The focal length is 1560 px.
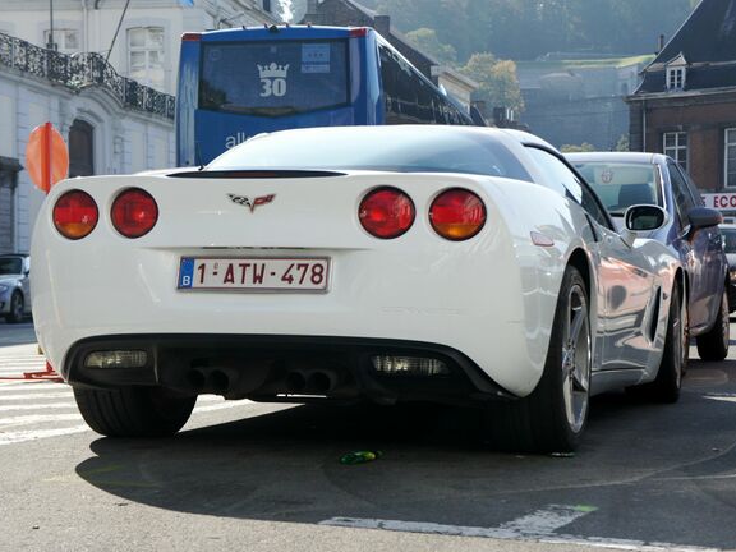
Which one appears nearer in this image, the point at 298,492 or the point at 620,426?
the point at 298,492

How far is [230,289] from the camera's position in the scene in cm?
569

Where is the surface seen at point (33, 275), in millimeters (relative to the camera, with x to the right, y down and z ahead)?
(-1303, -2, 6063)

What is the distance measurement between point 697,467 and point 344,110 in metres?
12.6

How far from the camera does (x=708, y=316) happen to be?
11.9 m

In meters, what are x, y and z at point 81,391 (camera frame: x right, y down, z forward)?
(-1.21, 0.49, 6.55)

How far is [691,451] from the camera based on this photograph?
638 cm

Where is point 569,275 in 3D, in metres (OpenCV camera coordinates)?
(0.80, 0.00, 6.23)

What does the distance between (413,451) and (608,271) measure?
1.44 meters

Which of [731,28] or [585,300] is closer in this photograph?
[585,300]

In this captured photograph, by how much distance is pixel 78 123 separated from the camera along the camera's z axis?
4527 centimetres

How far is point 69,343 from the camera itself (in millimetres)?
5943

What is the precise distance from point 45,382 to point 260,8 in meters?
52.7

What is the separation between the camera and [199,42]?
18811mm

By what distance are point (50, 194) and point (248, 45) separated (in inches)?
509

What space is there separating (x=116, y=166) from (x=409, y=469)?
4281 centimetres

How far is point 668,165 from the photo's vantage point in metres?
11.9

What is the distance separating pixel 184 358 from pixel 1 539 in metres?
1.53

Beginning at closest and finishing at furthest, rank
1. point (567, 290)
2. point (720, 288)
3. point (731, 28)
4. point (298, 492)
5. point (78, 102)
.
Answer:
1. point (298, 492)
2. point (567, 290)
3. point (720, 288)
4. point (78, 102)
5. point (731, 28)

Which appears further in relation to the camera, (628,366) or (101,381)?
(628,366)

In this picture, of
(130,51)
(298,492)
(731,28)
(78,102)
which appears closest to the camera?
(298,492)

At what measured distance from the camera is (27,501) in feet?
16.7

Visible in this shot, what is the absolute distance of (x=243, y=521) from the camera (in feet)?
15.3
